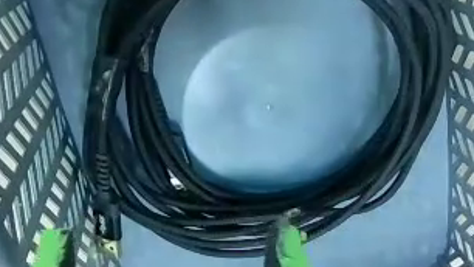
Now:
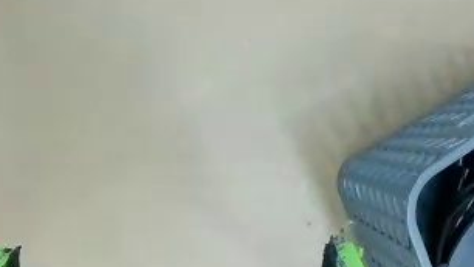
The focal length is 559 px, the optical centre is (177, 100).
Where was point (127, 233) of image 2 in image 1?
out of view
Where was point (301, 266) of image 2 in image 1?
out of view
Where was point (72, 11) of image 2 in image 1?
out of view
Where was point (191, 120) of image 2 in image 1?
out of view
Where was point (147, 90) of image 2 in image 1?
out of view
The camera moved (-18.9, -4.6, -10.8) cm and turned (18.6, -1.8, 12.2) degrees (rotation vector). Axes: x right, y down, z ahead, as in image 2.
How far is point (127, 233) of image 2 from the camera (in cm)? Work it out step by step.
Same point in image 1: out of view, so can't triangulate
Estimated depth ≈ 35.8 cm
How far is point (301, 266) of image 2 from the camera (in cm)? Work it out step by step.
Same point in image 1: out of view, so can't triangulate
Estimated depth ≈ 36.7 cm
